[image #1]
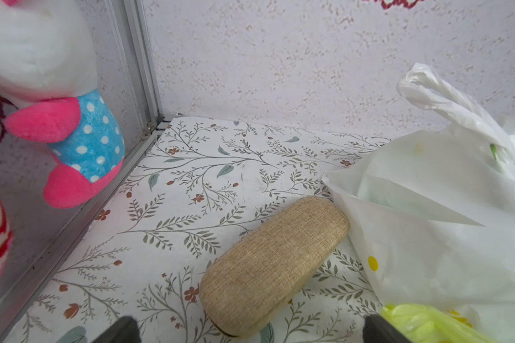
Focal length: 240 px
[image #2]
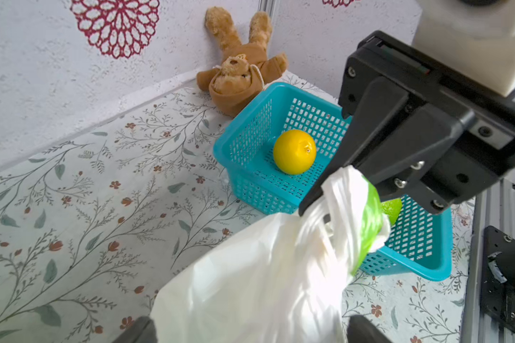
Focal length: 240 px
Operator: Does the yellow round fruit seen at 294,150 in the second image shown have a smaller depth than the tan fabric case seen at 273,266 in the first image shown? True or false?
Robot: False.
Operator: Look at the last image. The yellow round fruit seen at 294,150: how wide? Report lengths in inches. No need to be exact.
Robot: 3 inches.
